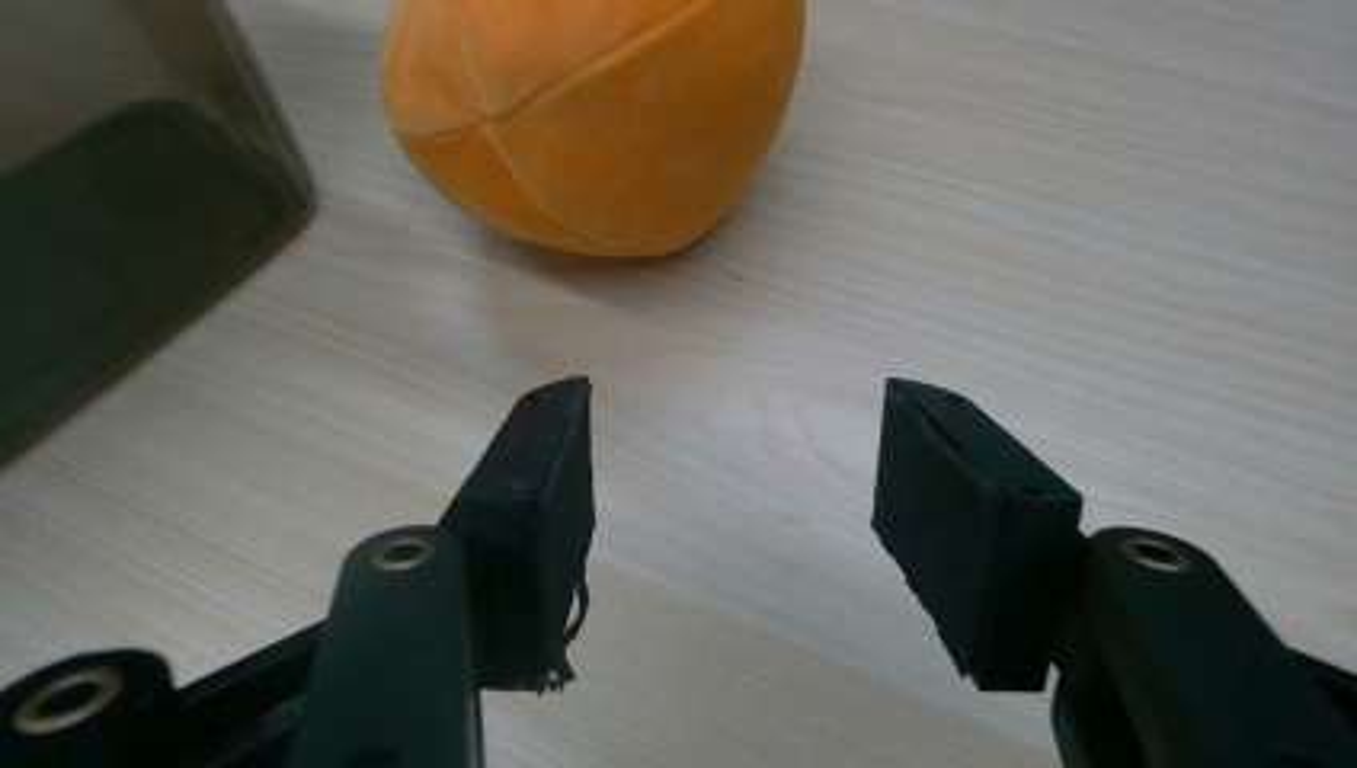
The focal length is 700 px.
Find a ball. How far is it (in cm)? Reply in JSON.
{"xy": [600, 110], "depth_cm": 17.5}
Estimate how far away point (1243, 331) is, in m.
0.235
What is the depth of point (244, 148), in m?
0.229
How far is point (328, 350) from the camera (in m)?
0.236
